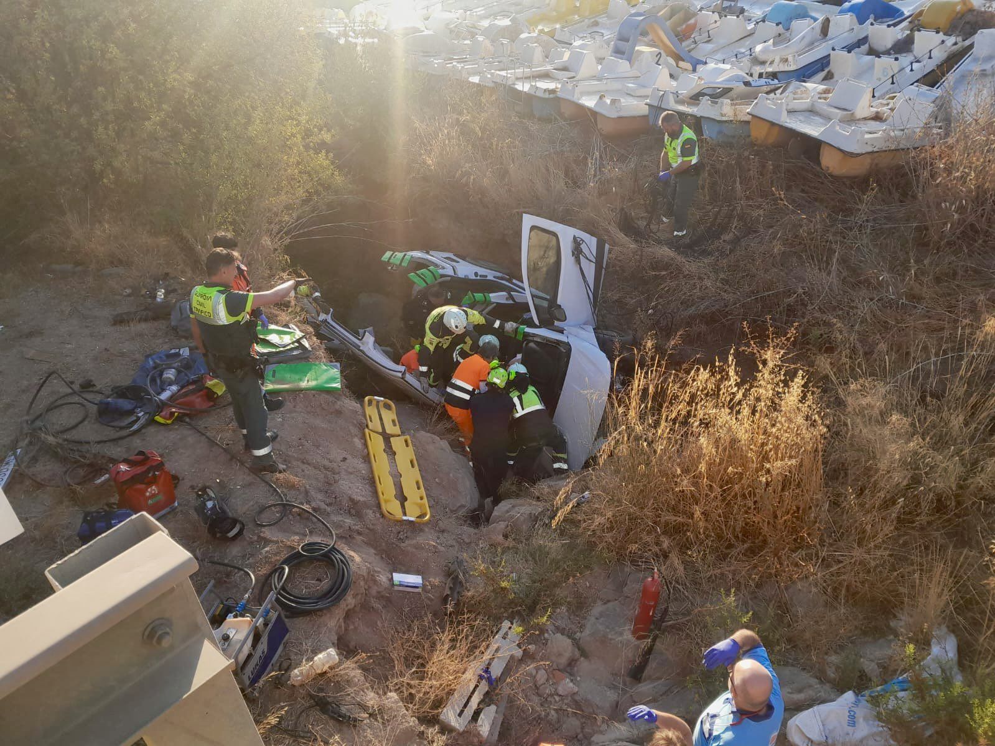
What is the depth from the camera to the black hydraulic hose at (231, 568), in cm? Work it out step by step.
Edges: (207, 559), (248, 598)
Actual size across the line of sight ≈ 35.2 cm
Apparent size = √((248 - 207)² + (598 - 559)²) = 57 px
Focal length ≈ 680 px
Distance from the camera = focal length × actual size / apparent size = 680 × 35.2 / 57 = 419.9 cm
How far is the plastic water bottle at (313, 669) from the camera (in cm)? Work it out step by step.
Edges: (288, 683), (337, 653)
Actual size across the line of sight ≈ 31.8 cm
Apparent size = √((337 - 288)² + (683 - 653)²) = 57 px
Distance from the camera = focal length × actual size / apparent size = 680 × 31.8 / 57 = 379.4 cm
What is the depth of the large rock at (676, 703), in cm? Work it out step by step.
Edges: (654, 701), (695, 721)
Actual size across the line of sight ≈ 27.4 cm
Apparent size = √((695 - 654)² + (721 - 701)²) = 46 px
Distance from the camera = focal length × actual size / apparent size = 680 × 27.4 / 46 = 405.0 cm
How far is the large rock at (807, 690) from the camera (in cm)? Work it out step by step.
Edges: (782, 694), (839, 694)
Actual size across the line of sight ≈ 32.5 cm
Apparent size = 839 - 782 = 57 px
Distance from the camera = focal length × actual size / apparent size = 680 × 32.5 / 57 = 387.7 cm
